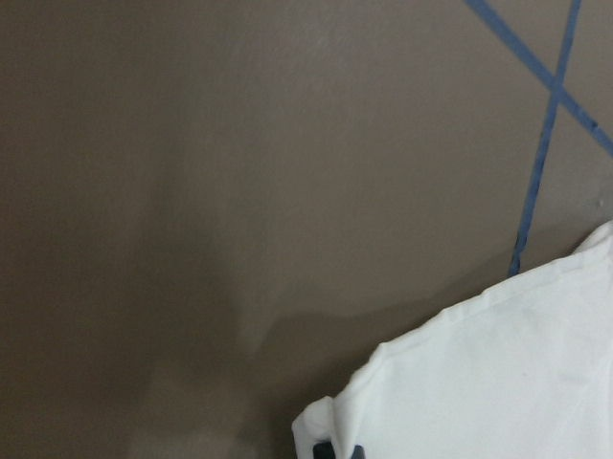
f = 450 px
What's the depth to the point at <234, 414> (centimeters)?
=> 17.0 centimeters.
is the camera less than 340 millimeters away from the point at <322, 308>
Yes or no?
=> Yes.
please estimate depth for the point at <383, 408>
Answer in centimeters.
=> 20.4 centimeters.
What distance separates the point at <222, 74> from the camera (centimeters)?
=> 15.8 centimeters.
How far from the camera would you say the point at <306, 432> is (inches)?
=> 6.8 inches.
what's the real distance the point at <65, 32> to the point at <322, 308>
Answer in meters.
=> 0.133 meters.
